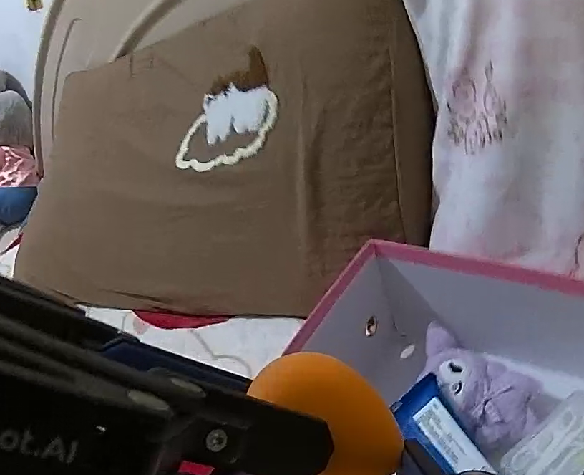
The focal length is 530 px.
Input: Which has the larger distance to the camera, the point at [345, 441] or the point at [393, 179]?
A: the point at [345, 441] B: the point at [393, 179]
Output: B: the point at [393, 179]
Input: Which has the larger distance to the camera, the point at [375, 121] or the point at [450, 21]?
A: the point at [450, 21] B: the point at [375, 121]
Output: B: the point at [375, 121]
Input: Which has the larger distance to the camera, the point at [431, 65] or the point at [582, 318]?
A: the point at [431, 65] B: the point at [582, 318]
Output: A: the point at [431, 65]
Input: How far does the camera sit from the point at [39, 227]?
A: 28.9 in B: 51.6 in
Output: A: 28.9 in
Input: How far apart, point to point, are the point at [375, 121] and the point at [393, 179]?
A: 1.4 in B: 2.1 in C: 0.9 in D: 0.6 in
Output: B: 2.1 in
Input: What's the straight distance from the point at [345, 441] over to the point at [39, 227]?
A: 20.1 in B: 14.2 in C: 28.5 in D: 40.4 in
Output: C: 28.5 in
